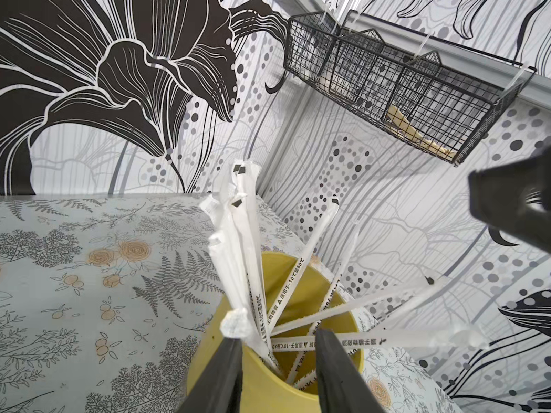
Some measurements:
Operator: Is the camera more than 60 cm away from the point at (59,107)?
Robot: no
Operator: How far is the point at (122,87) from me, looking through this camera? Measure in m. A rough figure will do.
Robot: 0.35 m
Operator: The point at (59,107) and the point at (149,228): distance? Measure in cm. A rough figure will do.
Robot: 19 cm
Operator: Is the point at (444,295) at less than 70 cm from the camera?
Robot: yes
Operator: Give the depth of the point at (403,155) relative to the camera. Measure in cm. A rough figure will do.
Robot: 48 cm
